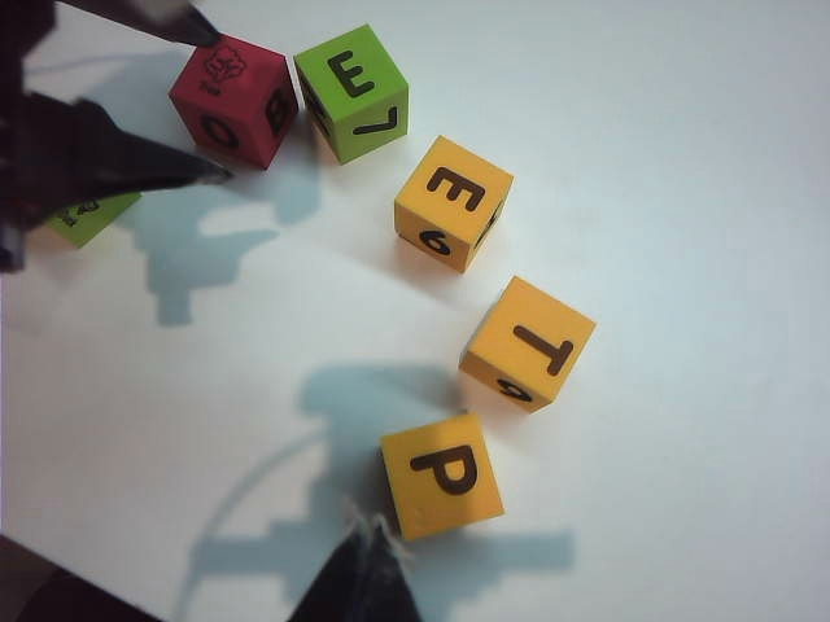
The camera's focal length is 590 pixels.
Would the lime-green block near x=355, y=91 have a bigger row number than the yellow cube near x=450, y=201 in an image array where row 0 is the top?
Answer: no
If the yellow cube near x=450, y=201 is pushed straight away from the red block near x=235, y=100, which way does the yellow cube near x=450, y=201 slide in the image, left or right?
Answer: right
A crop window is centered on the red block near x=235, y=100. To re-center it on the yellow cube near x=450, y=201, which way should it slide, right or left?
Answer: right
